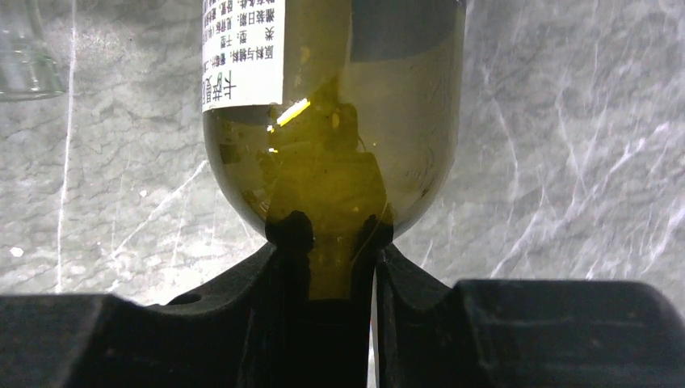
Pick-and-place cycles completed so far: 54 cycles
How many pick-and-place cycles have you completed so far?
54 cycles
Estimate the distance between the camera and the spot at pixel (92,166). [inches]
8.5
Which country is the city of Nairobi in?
Kenya
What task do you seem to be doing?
Picking up or moving a bottle
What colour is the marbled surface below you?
Grey with white veins
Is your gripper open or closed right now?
It is closed around the neck of a bottle.
